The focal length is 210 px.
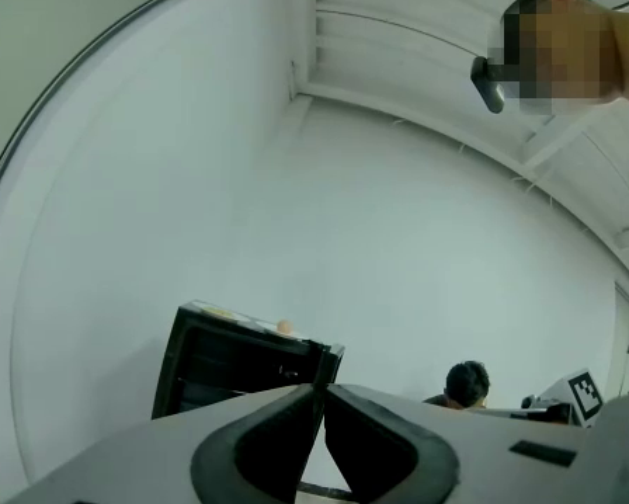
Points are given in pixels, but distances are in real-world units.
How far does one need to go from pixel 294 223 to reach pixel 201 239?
1.752 ft

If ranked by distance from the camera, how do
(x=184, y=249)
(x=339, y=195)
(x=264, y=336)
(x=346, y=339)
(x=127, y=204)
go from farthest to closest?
(x=339, y=195)
(x=346, y=339)
(x=184, y=249)
(x=127, y=204)
(x=264, y=336)

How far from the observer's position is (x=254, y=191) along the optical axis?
4.370 ft

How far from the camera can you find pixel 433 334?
1.095 m

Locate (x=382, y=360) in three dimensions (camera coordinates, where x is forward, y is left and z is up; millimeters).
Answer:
(1065, -388, -605)

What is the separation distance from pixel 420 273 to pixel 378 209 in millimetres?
468

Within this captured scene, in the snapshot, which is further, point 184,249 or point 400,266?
point 400,266

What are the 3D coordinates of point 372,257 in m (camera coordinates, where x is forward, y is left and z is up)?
(1.222, -0.342, -0.029)

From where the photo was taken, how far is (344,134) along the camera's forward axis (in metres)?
1.465

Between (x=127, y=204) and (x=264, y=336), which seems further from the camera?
(x=127, y=204)

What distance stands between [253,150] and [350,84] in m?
0.849

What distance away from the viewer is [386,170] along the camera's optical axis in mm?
1380

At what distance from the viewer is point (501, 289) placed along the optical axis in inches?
45.35

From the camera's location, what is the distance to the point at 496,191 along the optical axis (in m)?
1.349

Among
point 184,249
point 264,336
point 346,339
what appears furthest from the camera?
point 346,339

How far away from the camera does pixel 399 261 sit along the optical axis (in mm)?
1214

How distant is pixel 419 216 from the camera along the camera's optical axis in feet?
4.230

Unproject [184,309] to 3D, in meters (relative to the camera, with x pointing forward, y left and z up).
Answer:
(0.419, 0.292, -0.122)

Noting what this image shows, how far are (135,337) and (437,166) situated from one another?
202.8 centimetres

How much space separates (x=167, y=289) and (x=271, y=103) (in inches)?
51.03

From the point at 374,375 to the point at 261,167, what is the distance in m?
1.470

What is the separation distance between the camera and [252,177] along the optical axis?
4.434 ft
